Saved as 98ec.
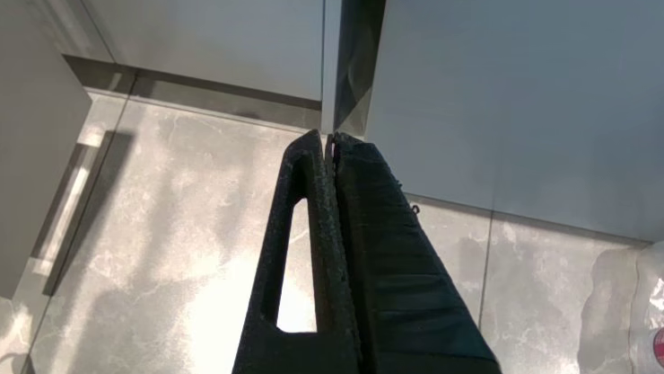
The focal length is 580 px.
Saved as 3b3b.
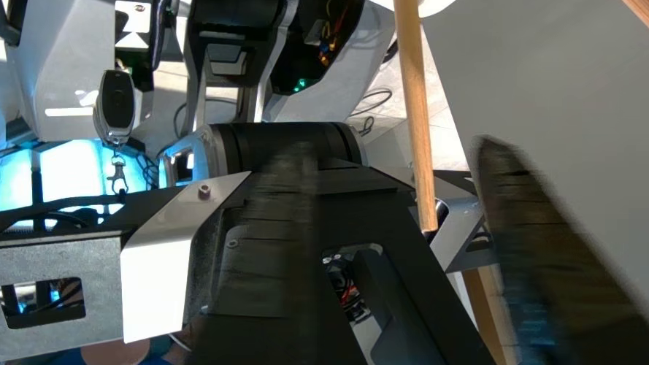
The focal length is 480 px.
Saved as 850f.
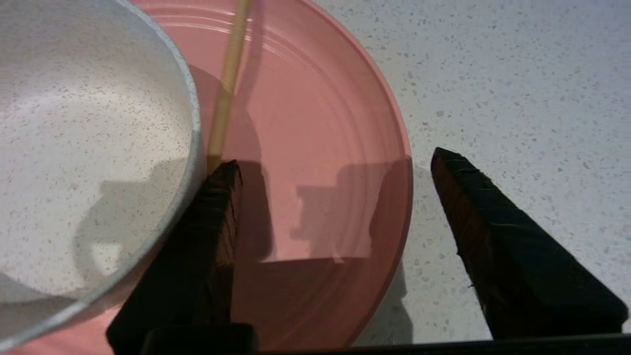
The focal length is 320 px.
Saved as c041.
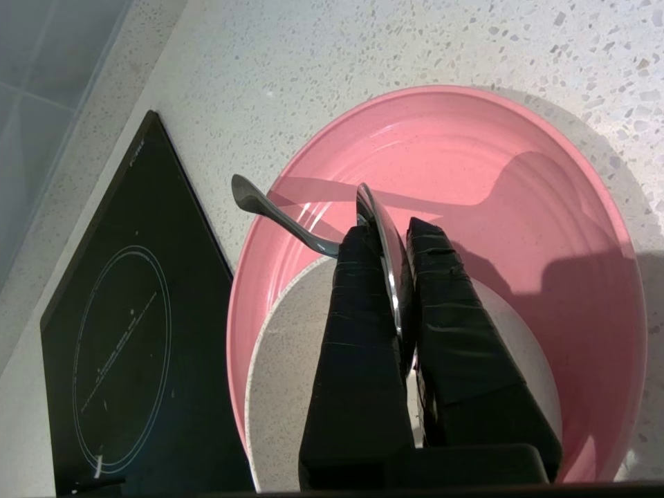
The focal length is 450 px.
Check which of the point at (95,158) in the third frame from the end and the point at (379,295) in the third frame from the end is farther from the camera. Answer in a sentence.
It's the point at (95,158) in the third frame from the end.
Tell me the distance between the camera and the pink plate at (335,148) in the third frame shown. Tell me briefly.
15.8 cm.
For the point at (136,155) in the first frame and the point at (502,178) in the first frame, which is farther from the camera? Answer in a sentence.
I'd go with the point at (136,155) in the first frame.
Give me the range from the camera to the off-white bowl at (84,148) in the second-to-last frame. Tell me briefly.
Depth: 14.4 cm.
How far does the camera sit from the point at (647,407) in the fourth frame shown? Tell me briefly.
Maybe 13.5 cm.
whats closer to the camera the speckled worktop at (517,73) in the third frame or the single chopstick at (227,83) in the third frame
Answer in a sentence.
The single chopstick sits closer.
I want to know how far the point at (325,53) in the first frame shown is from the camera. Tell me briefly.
68.5 cm, roughly.
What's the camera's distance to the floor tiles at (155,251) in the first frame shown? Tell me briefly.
Roughly 79.9 cm.
